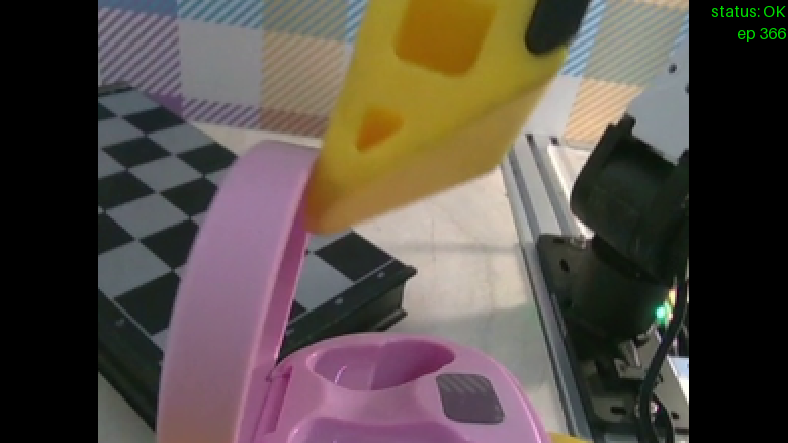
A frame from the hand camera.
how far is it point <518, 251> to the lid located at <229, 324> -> 47 cm
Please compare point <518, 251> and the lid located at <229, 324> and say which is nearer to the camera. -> The lid located at <229, 324>
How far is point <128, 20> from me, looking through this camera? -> 65 cm
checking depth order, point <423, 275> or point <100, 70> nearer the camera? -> Point <423, 275>
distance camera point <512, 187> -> 61 cm
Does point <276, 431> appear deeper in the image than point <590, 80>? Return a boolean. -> False
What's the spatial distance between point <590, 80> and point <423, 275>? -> 35 cm
